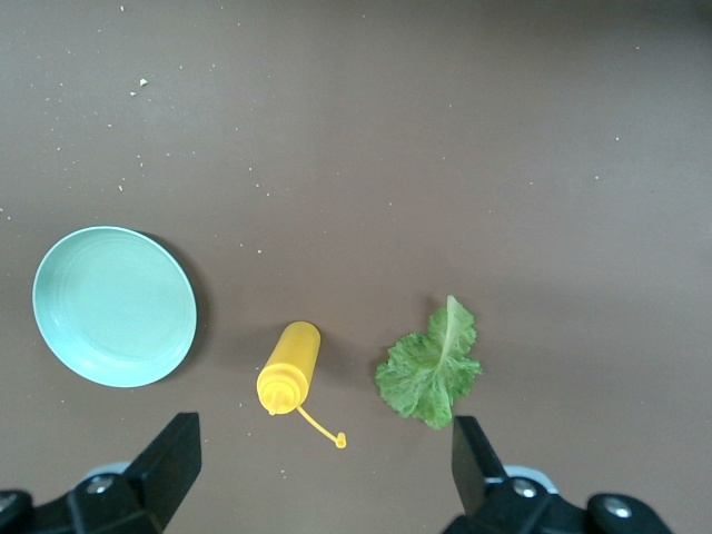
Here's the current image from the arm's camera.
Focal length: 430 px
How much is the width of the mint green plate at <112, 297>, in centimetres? I'd put it at 19.7 cm.
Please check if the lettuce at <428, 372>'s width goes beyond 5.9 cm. Yes
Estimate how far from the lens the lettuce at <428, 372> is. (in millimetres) Its depth is about 508 mm.
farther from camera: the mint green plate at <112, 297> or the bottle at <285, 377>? The mint green plate is further away.
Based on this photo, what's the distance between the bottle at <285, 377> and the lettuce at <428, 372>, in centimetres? I get 19.7 cm.
